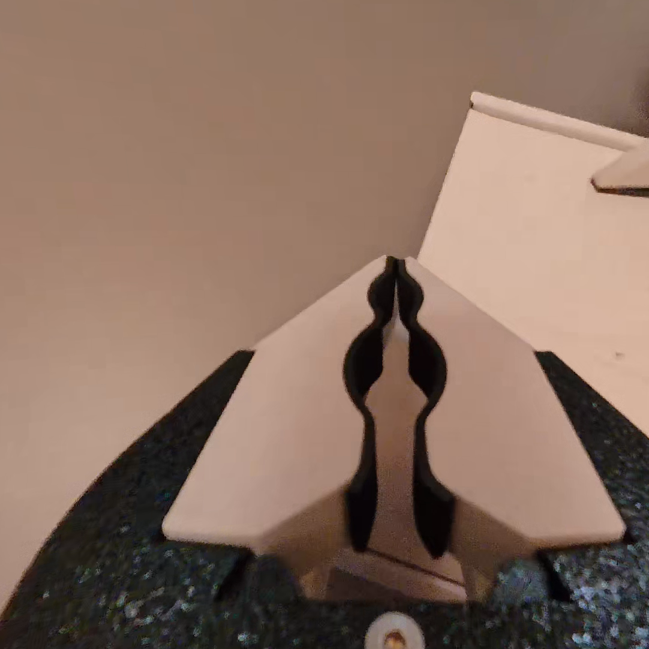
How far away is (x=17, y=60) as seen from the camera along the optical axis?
0.667 feet

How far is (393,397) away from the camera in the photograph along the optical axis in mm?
194

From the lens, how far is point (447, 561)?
7.18 inches

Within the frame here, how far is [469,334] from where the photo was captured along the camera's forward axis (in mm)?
98

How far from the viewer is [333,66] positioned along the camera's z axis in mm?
217

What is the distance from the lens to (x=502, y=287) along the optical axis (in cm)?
14.3

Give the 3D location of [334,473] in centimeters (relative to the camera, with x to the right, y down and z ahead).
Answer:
(0.3, 2.2, 7.3)

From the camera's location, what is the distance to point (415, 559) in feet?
0.598

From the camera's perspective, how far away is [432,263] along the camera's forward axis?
0.149 meters

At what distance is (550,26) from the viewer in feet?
0.770

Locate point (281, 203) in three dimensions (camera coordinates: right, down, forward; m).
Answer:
(-0.015, -0.051, 0.204)

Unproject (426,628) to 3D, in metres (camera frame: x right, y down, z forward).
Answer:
(0.011, 0.032, 0.051)
